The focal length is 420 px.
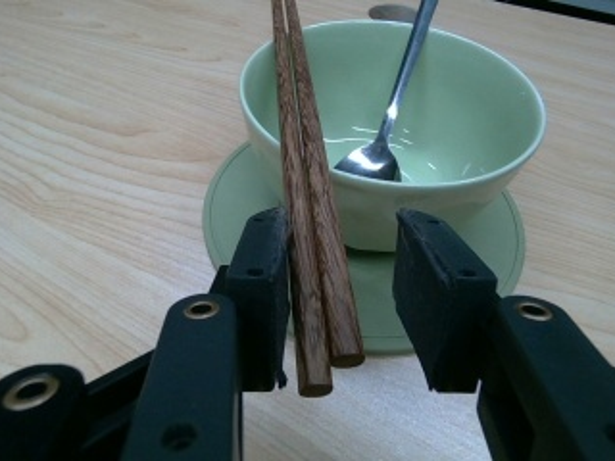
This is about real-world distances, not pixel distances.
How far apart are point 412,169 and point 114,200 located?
159mm

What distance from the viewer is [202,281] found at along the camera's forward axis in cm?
18.6

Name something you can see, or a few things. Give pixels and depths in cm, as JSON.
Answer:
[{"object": "green saucer", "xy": [229, 206], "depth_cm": 21.1}, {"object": "green bowl", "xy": [467, 123], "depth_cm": 20.3}]

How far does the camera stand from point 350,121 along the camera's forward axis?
0.227m

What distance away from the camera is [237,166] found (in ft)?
0.757

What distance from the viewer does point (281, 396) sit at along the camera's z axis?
0.504ft

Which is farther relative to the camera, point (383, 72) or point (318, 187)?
point (383, 72)

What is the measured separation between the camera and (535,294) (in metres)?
0.186

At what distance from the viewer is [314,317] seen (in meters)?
0.081

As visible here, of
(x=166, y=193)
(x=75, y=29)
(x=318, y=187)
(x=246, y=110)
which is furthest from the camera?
(x=75, y=29)

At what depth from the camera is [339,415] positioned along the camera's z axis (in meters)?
0.150

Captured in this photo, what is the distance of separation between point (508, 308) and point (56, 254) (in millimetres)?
196

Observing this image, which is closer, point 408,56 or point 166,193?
point 408,56

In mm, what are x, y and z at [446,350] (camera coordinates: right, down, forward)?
(25, 22, 76)

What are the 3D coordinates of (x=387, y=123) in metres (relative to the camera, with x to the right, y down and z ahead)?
(0.038, -0.051, 0.201)

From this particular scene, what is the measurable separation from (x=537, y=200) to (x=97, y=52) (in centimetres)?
32.7

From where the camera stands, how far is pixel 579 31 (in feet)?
1.218

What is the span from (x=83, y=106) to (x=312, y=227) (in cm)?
24.5
